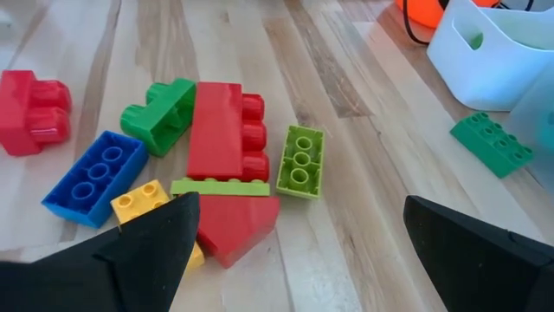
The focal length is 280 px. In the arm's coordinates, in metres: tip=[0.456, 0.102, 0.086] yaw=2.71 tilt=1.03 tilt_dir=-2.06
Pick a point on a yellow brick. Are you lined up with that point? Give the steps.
Yellow brick: pixel (141, 201)
Where the gripper would land if lowered vertically: (278, 276)
Error right in the picture ≈ -0.092 m
Error up in the picture ≈ 0.037 m
Picture right, in the arm's axes = (cos(yaw), sin(yaw)) = (cos(2.71), sin(2.71)) = (-0.908, 0.418)
Picture up, in the arm's axes = (-sin(yaw), cos(yaw)) = (-0.418, -0.908)
Move = error right · picture right + error up · picture up = -0.092 · (-0.908, 0.418) + 0.037 · (-0.418, -0.908) = (0.068, -0.072) m
New position = tip + move = (0.456, 0.102) + (0.068, -0.072) = (0.524, 0.030) m
Length of the move = √(0.068² + (-0.072)²) = 0.099 m
Lined up (within 0.02 m)? 0.099 ≥ 0.02, so no
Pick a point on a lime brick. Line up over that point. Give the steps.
Lime brick: pixel (301, 160)
Where the gripper would land if lowered vertically: (278, 276)
Error right in the picture ≈ 0.017 m
Error up in the picture ≈ 0.084 m
Picture right, in the arm's axes = (cos(yaw), sin(yaw)) = (cos(2.71), sin(2.71)) = (-0.908, 0.418)
Picture up, in the arm's axes = (-sin(yaw), cos(yaw)) = (-0.418, -0.908)
Move = error right · picture right + error up · picture up = 0.017 · (-0.908, 0.418) + 0.084 · (-0.418, -0.908) = (-0.051, -0.069) m
New position = tip + move = (0.456, 0.102) + (-0.051, -0.069) = (0.405, 0.033) m
Length of the move = √((-0.051)² + (-0.069)²) = 0.086 m
Lined up before the move (within 0.02 m)? 0.086 ≥ 0.02, so no
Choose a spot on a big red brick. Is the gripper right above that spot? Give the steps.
Big red brick: pixel (227, 130)
Where the gripper would land if lowered vertically: (278, 276)
Error right in the picture ≈ -0.042 m
Error up in the picture ≈ 0.096 m
Picture right, in the arm's axes = (cos(yaw), sin(yaw)) = (cos(2.71), sin(2.71)) = (-0.908, 0.418)
Picture up, in the arm's axes = (-sin(yaw), cos(yaw)) = (-0.418, -0.908)
Move = error right · picture right + error up · picture up = -0.042 · (-0.908, 0.418) + 0.096 · (-0.418, -0.908) = (-0.002, -0.105) m
New position = tip + move = (0.456, 0.102) + (-0.002, -0.105) = (0.454, -0.003) m
Length of the move = √((-0.002)² + (-0.105)²) = 0.105 m
Lined up (within 0.02 m)? 0.105 ≥ 0.02, so no
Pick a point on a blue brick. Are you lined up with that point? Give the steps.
Blue brick: pixel (93, 177)
Where the gripper would land if lowered vertically: (278, 276)
Error right in the picture ≈ -0.130 m
Error up in the picture ≈ 0.055 m
Picture right, in the arm's axes = (cos(yaw), sin(yaw)) = (cos(2.71), sin(2.71)) = (-0.908, 0.418)
Picture up, in the arm's axes = (-sin(yaw), cos(yaw)) = (-0.418, -0.908)
Move = error right · picture right + error up · picture up = -0.130 · (-0.908, 0.418) + 0.055 · (-0.418, -0.908) = (0.095, -0.104) m
New position = tip + move = (0.456, 0.102) + (0.095, -0.104) = (0.551, -0.002) m
Length of the move = √(0.095² + (-0.104)²) = 0.141 m
Lined up (within 0.02 m)? 0.141 ≥ 0.02, so no
